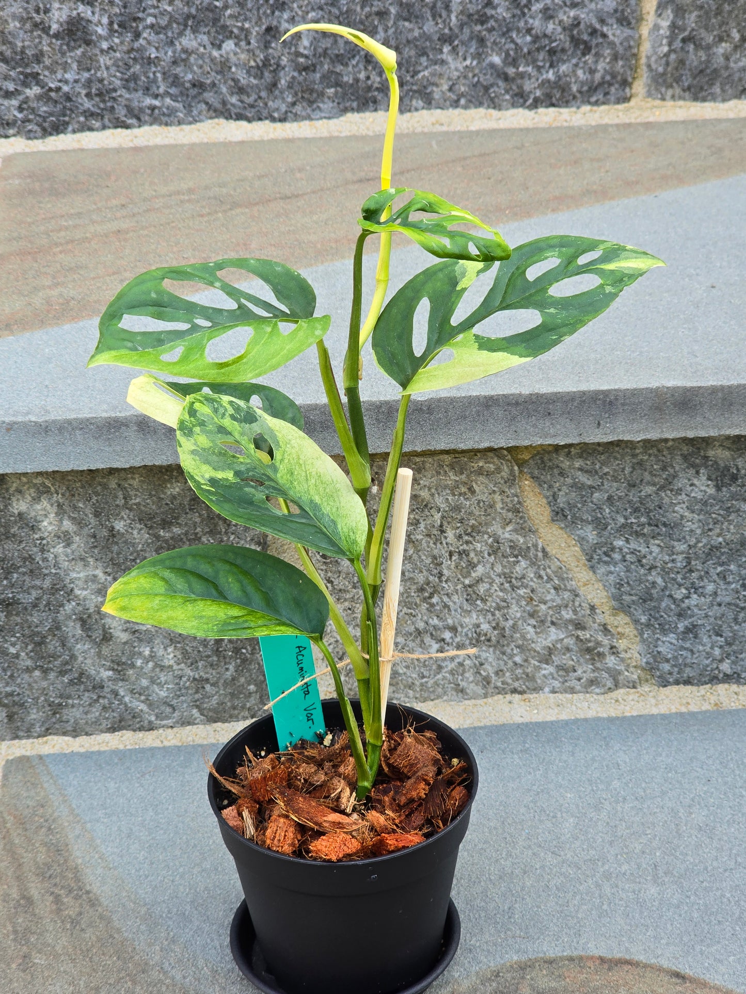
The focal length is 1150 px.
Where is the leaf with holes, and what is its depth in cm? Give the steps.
Position in the image: (502, 296)
Edges: (375, 356), (648, 253)
Apparent span = √((648 - 375)² + (356 - 253)²) = 292 px
Physical span ≈ 11.5 cm
Depth = focal length · physical span / apparent span = 1150 · 11.5 / 292 = 45.3 cm
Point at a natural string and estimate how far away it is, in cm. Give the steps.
Position in the image: (392, 657)
Edges: (265, 705), (475, 649)
Apparent span = √((475 - 265)² + (705 - 649)²) = 217 px
Physical span ≈ 9.3 cm
Depth = focal length · physical span / apparent span = 1150 · 9.3 / 217 = 49.3 cm
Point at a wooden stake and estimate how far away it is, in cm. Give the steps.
Position in the image: (394, 576)
Edges: (382, 720), (404, 469)
Apparent span = √((404 - 382)² + (720 - 469)²) = 252 px
Physical span ≈ 10.8 cm
Depth = focal length · physical span / apparent span = 1150 · 10.8 / 252 = 49.3 cm
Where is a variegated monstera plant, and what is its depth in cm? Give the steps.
Position in the image: (268, 429)
Edges: (160, 620), (471, 215)
Apparent span = √((471 - 160)² + (620 - 215)²) = 511 px
Physical span ≈ 19.4 cm
Depth = focal length · physical span / apparent span = 1150 · 19.4 / 511 = 43.7 cm
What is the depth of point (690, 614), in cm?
65.0
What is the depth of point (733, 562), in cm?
63.7
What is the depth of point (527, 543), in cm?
63.8
